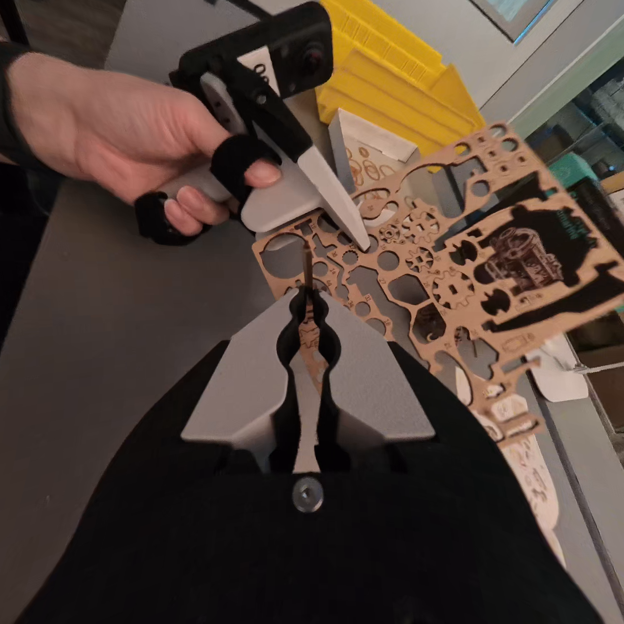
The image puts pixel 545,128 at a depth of 2.79 m.
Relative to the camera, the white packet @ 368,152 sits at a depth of 0.45 m.
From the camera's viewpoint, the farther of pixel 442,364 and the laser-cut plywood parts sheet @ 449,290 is pixel 442,364.
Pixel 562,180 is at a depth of 0.33 m.
